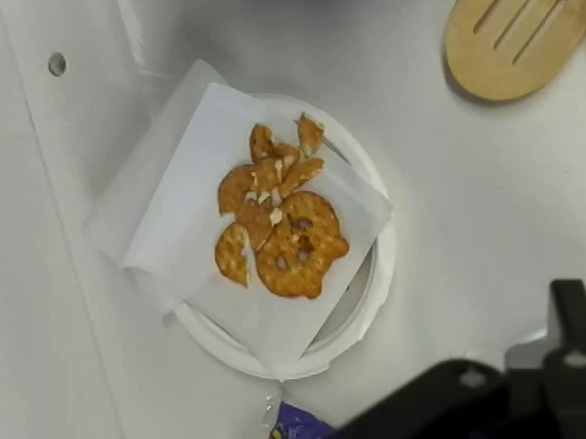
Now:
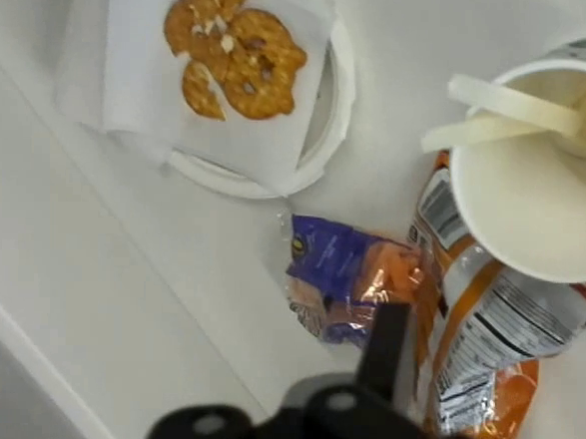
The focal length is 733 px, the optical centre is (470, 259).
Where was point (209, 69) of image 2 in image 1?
[248, 235]
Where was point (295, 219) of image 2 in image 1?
[283, 408]
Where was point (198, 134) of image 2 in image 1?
[214, 293]
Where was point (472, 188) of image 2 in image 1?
hidden
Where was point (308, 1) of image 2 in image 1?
[368, 199]
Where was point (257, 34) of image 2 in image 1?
[307, 215]
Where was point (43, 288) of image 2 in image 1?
out of view
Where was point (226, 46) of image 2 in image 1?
[273, 218]
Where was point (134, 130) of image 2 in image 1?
[152, 272]
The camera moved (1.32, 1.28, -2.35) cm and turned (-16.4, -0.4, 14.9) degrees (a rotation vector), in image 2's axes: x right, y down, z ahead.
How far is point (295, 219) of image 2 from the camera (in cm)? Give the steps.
Match in image 1: (283, 408)
Lens distortion: small
With the camera's turn undone = (283, 408) rotated by (16.4, 0.4, -14.9) degrees = (310, 239)
Disparity in y = 239 - 219 = 20 px
Pixels from centre = 239 - 259 = -20 px
Depth = (focal length * move down - pixels from centre * move ahead) / disparity = (733 * 1.28 - (-20) * (-2.35)) / 20 = (938.24 - 47) / 20 = 891.24 / 20 = 44.6 cm
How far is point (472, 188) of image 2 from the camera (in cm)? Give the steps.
Match in image 1: hidden, so can't triangulate
Depth ~ 29.3 cm
